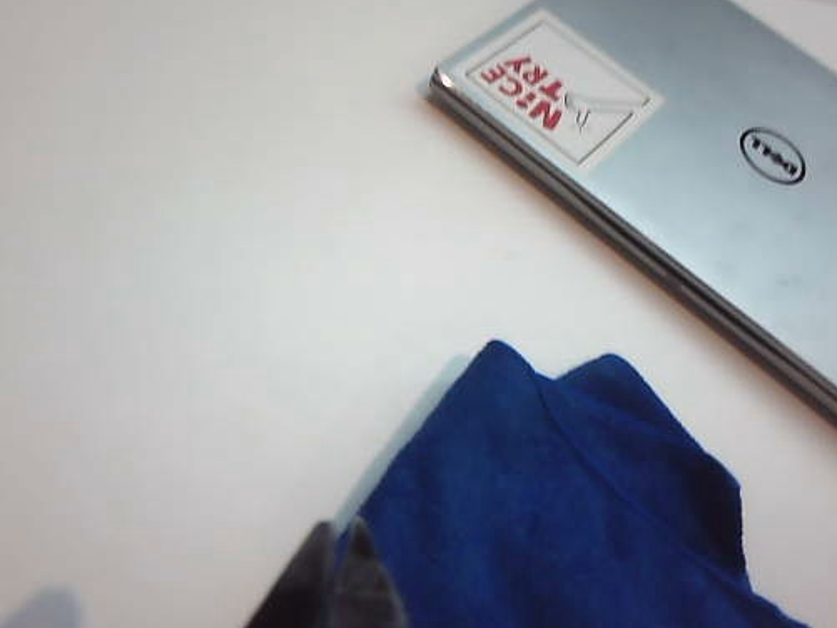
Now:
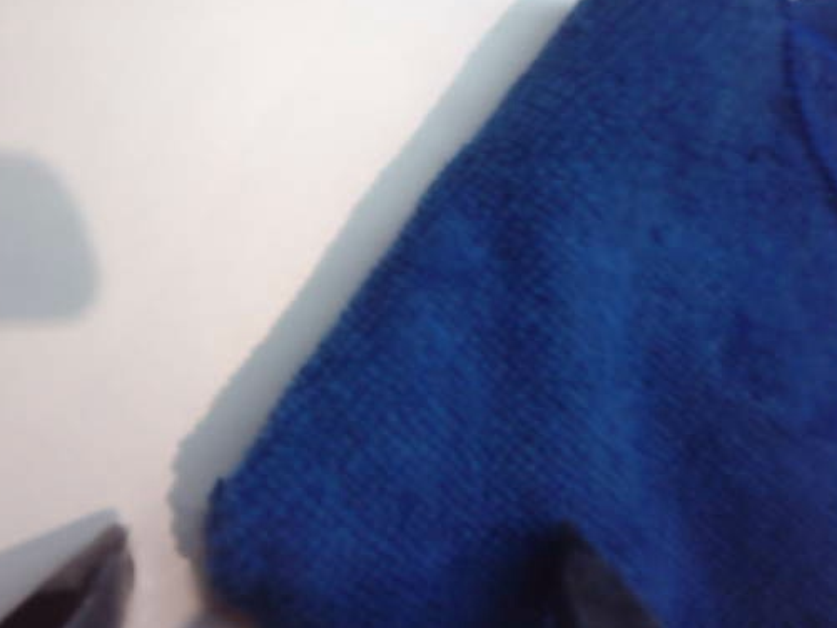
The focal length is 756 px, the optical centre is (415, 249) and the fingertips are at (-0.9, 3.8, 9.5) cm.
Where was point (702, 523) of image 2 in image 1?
[522, 613]
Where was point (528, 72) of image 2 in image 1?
[431, 411]
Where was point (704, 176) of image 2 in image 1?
[513, 452]
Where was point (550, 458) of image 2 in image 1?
[444, 571]
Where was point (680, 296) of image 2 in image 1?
[505, 505]
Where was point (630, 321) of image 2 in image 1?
[480, 515]
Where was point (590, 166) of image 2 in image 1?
[456, 447]
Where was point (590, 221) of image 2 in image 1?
[457, 470]
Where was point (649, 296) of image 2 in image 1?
[489, 504]
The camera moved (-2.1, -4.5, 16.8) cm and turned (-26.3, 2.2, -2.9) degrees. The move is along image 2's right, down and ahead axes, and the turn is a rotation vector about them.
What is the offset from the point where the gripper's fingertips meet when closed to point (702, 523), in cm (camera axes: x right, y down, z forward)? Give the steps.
Same point in image 1: (522, 613)
Lens distortion: small
With the camera's turn undone = (522, 613) rotated by (26.3, -2.2, 2.9) degrees = (475, 244)
Parallax in y = 244 − 523 = -279 px
Pixels from centre = 244 − 249 = -5 px
Depth = (focal length × move down − pixels from centre × move ahead) ÷ parallax = (756 × (-4.5) − (-5) × 16.8) ÷ (-279) = (-3402 − (-84)) ÷ (-279) = -3318 ÷ (-279) = 11.9 cm
Right of the camera = (x − centre x) × depth ÷ focal length = (702 − 415) × 11.9 ÷ 756 = 4.5 cm
Down from the camera = (y − centre y) × depth ÷ focal length = (523 − 249) × 11.9 ÷ 756 = 4.3 cm
Offset = (right, down, depth) − fingertips = (4.5, 4.3, 11.9) − (-0.9, 3.8, 9.5) = (5.4, 0.5, 2.4) cm
Between the fingers? no
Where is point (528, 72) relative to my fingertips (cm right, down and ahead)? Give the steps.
Same point in image 1: (431, 411)
Lens distortion: small
With the camera's turn undone = (431, 411) rotated by (26.3, -2.2, 2.9) degrees = (402, 58)
Parallax in x = 402 − 528 = -126 px
Pixels from centre = 402 − 415 = -13 px
Depth = (focal length × move right − pixels from centre × move ahead) ÷ parallax = (756 × (-2.1) − (-13) × 16.8) ÷ (-126) = (-1587.6 − (-218.4)) ÷ (-126) = -1369.2 ÷ (-126) = 10.9 cm
Right of the camera = (x − centre x) × depth ÷ focal length = (528 − 415) × 10.9 ÷ 756 = 1.6 cm
Down from the camera = (y − centre y) × depth ÷ focal length = (72 − 249) × 10.9 ÷ 756 = -2.6 cm
Offset = (right, down, depth) − fingertips = (1.6, -2.6, 10.9) − (-0.9, 3.8, 9.5) = (2.5, -6.4, 1.4) cm
Between the fingers? no
